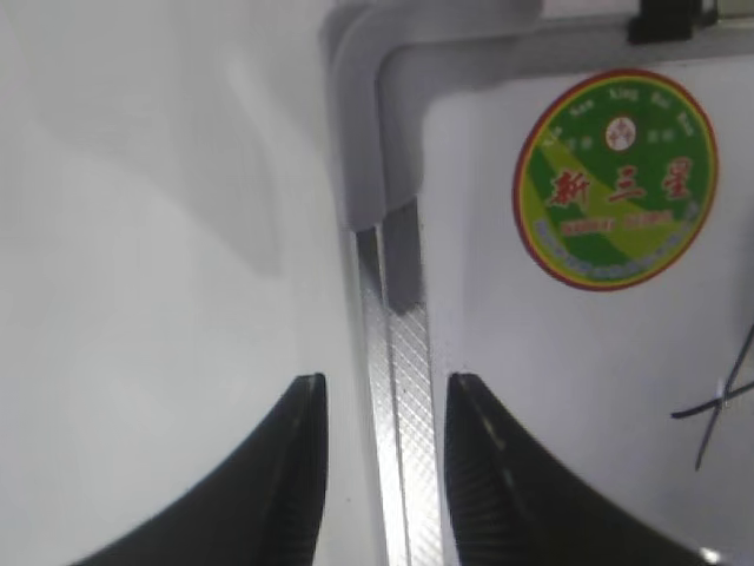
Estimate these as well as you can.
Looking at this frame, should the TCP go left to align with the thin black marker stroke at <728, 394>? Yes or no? no
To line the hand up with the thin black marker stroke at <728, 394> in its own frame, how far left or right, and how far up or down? 0.102 metres to the right and 0.023 metres down
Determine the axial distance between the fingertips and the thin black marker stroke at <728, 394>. approximately 0.050 metres
